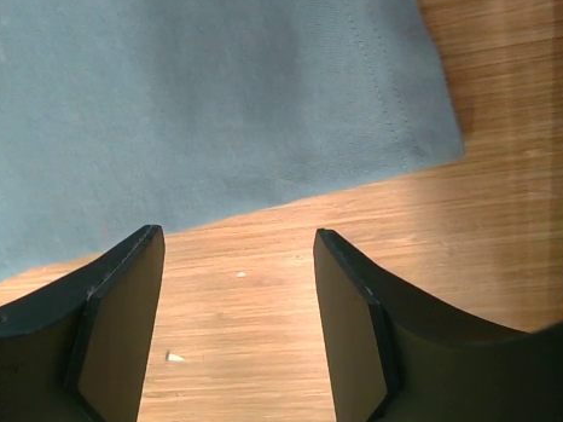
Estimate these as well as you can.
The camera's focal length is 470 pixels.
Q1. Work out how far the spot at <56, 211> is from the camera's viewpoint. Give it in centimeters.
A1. I'd estimate 21.3 cm.

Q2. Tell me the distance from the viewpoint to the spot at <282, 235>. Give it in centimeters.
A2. About 22.0 cm from the camera.

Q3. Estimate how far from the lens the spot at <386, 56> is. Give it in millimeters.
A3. Somewhere near 165 mm.

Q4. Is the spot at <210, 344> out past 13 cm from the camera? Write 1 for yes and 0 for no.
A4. 1

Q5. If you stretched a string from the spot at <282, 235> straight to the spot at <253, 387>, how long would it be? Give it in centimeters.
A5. It comes to 12.2 cm.

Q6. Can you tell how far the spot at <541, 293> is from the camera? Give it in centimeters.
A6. Depth: 23.9 cm.

